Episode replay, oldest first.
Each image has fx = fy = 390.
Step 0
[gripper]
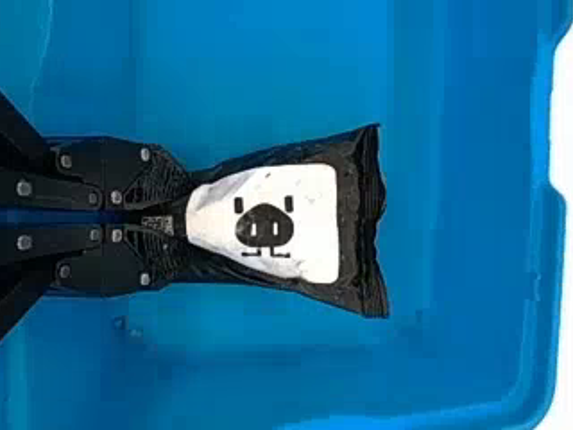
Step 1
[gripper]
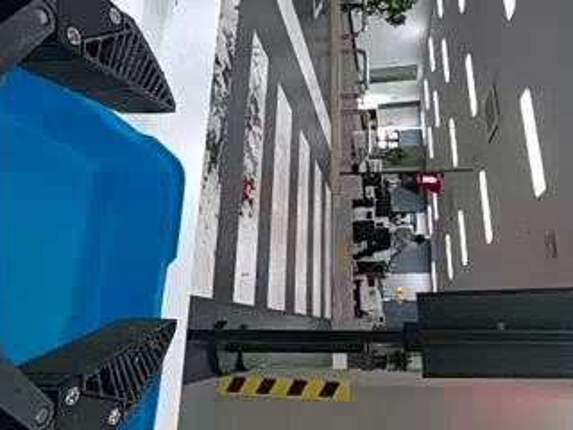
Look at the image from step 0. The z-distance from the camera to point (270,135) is 0.205 m.
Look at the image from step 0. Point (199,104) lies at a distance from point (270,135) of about 0.039 m.
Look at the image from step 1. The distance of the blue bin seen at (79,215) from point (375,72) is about 7.313 m.
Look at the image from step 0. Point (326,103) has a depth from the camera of 0.211 m.
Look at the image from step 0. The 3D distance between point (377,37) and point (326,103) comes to 0.050 m.
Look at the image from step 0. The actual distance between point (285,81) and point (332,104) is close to 0.028 m.
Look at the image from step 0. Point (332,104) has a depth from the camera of 0.212 m.
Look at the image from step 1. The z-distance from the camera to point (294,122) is 4.447 m.
